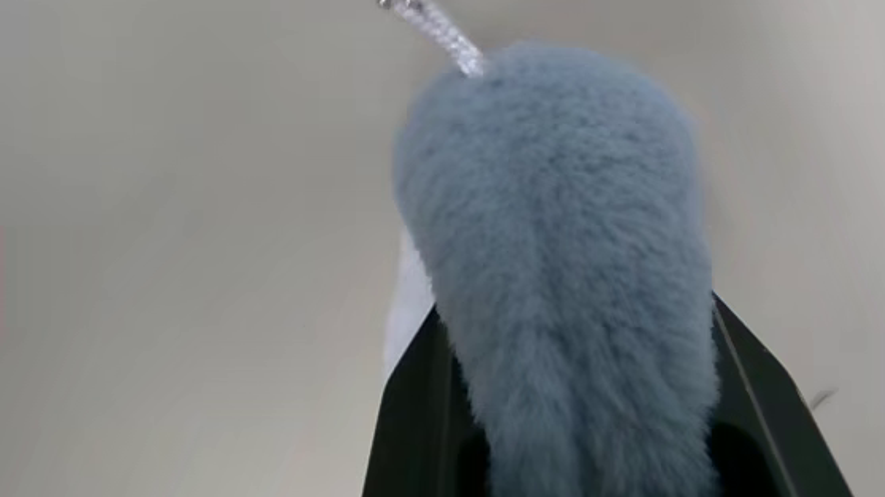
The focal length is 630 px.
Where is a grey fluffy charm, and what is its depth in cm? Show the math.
Position in the image: (556, 297)
Edges: (447, 327), (711, 292)
Apparent size = √((711 - 447)² + (327 - 292)²) = 266 px
Real size ≈ 2.9 cm
Depth = focal length · real size / apparent size = 630 · 2.9 / 266 = 6.9 cm
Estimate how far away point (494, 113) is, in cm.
7.2
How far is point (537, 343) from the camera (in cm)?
6.3
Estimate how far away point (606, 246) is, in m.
0.07
